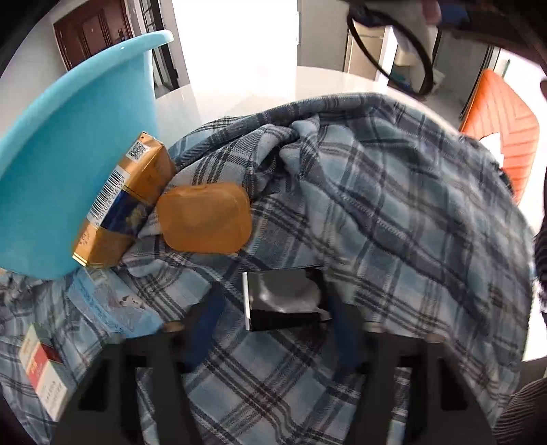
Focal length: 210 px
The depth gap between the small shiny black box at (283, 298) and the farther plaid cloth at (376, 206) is 0.04 metres.
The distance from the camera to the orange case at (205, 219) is 0.12 metres.
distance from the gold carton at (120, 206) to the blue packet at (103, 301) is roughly 0.06 metres
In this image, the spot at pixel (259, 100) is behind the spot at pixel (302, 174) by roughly 0.12 metres.
